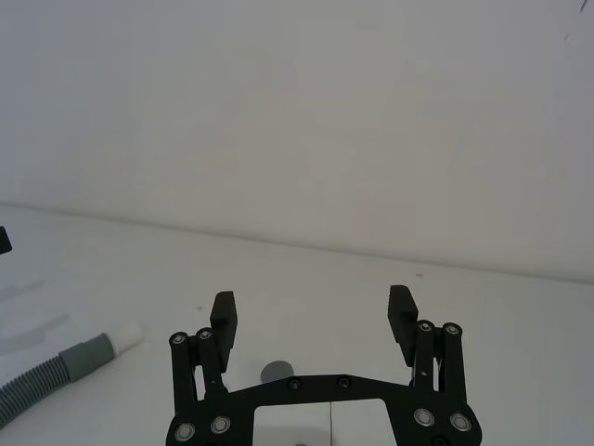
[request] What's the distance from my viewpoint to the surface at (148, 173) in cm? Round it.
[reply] It's 53 cm away.
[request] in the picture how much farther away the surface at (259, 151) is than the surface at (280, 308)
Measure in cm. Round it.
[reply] Around 10 cm deeper.
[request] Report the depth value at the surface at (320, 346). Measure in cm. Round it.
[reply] Around 34 cm.
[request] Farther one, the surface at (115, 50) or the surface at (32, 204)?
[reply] The surface at (32, 204), I'd say.
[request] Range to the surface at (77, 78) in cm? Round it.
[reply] The depth is 48 cm.
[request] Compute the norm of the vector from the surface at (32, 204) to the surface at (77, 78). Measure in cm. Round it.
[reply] roughly 25 cm
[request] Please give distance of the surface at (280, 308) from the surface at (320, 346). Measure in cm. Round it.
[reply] About 6 cm apart.
